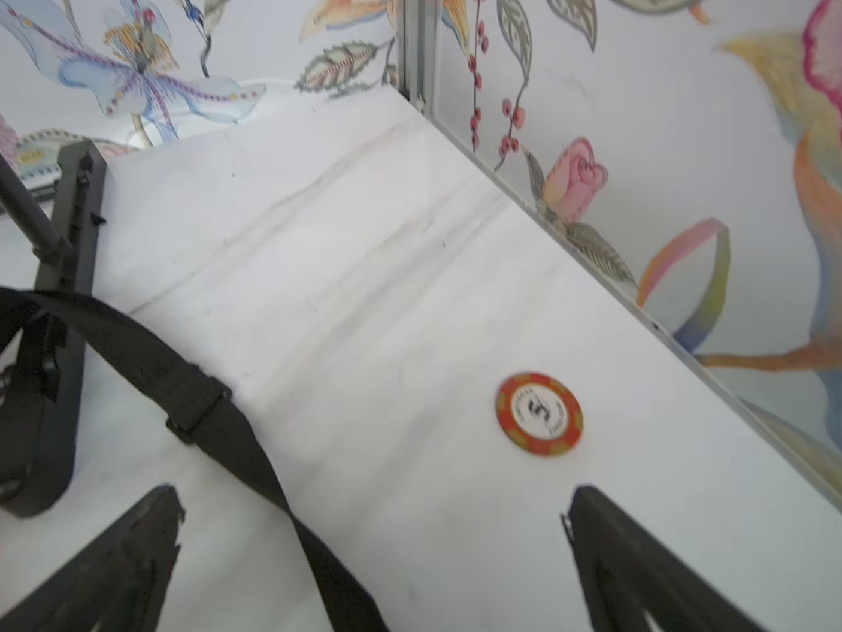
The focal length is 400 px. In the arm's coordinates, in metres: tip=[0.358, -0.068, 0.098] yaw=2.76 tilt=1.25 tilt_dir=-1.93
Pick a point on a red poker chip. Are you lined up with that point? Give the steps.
Red poker chip: pixel (538, 413)
Spot straight below the gripper: (388, 592)
Offset right in the image: about 0.075 m
Offset up in the image: about 0.067 m
Image right, in the arm's axes = (cos(yaw), sin(yaw)) = (cos(2.76), sin(2.76)) = (-0.928, 0.372)
Image up, in the arm's axes = (-sin(yaw), cos(yaw)) = (-0.372, -0.928)
Move = offset right * image right + offset up * image up = 0.075 * (-0.928, 0.372) + 0.067 * (-0.372, -0.928) = (-0.095, -0.034) m
Goal = tip + move = (0.358, -0.068) + (-0.095, -0.034) = (0.263, -0.102) m
Distance to move = sqrt((-0.095)^2 + (-0.034)^2) = 0.101 m
Lined up (within 0.02 m)? 0.101 >= 0.02, so no
